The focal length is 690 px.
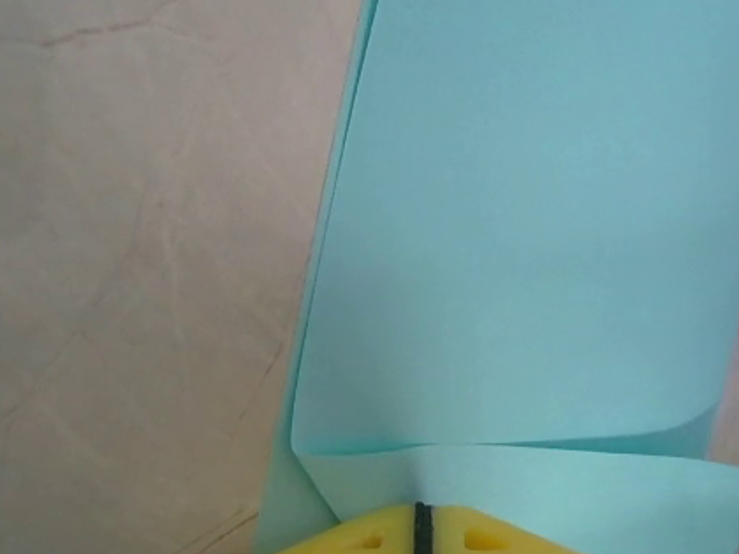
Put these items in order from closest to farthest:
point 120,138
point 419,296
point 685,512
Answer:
point 120,138
point 419,296
point 685,512

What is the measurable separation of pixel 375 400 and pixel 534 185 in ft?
0.121

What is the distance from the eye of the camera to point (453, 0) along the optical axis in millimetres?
82

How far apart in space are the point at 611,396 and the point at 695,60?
0.058 meters

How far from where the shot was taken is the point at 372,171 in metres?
0.080

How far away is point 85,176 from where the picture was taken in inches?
2.52

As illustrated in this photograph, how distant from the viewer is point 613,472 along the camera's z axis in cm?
11.8

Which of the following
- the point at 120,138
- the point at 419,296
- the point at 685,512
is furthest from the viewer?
the point at 685,512

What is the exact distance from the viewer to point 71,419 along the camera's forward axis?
6.7 centimetres

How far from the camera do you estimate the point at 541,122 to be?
0.094 meters

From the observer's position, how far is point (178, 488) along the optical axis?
0.074 m

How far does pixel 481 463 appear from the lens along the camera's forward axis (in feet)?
0.325

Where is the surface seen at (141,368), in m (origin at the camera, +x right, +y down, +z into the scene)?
(-0.022, 0.009, 0.070)

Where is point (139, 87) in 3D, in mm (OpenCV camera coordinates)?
(-21, -17, 65)

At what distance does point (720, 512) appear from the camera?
144mm

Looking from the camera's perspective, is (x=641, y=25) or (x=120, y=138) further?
(x=641, y=25)

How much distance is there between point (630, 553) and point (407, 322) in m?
0.076

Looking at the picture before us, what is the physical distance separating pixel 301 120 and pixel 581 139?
0.045 meters

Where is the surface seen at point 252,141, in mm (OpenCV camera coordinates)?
(-12, -14, 72)

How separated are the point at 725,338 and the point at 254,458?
100mm

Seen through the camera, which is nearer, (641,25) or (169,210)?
(169,210)

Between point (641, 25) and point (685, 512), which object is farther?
point (685, 512)

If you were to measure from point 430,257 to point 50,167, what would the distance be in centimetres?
4.4
